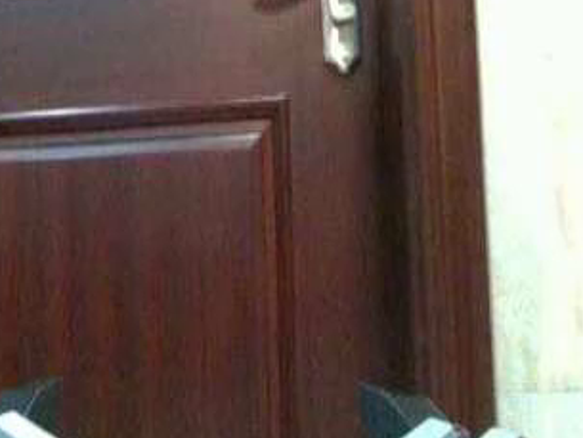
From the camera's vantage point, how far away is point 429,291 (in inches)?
26.61

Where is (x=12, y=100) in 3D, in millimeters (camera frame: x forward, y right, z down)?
(758, -363, -116)

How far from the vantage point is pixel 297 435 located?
775 millimetres

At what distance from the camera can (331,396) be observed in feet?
2.553

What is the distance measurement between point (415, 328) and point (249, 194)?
0.755ft

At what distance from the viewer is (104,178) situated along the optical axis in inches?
30.17

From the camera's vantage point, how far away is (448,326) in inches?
26.41

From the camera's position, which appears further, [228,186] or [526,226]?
[228,186]

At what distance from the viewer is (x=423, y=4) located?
68.6cm

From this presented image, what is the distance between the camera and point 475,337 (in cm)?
66.9

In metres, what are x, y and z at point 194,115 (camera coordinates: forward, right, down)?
(0.776, -0.124, -0.098)

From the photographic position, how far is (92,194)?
0.765 meters

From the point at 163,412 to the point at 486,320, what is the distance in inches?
14.96

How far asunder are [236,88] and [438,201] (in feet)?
0.874

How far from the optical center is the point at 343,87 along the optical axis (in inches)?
31.10

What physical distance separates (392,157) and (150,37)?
32.0cm

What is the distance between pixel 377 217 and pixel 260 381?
207 mm

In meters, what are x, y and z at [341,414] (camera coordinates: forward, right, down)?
(0.778, 0.057, 0.177)

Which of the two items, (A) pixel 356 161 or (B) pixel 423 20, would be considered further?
(A) pixel 356 161

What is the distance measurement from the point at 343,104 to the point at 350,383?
0.256 metres
